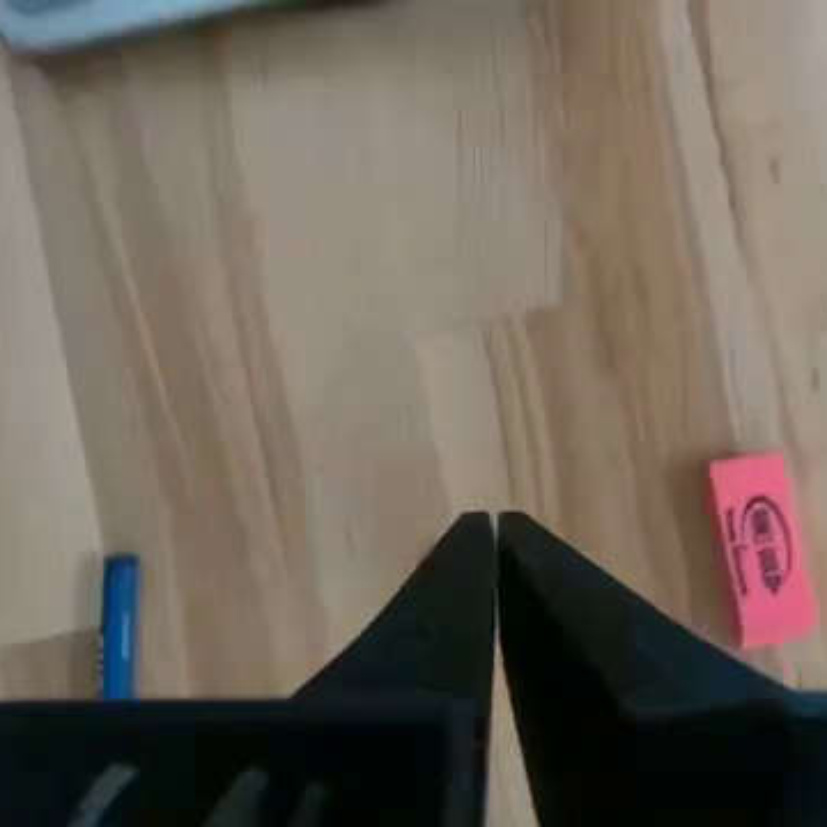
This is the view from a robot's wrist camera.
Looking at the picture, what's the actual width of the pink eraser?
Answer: roughly 2.0 centimetres
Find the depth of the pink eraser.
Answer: roughly 19.0 centimetres
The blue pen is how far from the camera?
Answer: roughly 18.4 centimetres
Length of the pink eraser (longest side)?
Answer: roughly 4.8 centimetres
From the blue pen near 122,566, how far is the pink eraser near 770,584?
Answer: roughly 16.4 centimetres
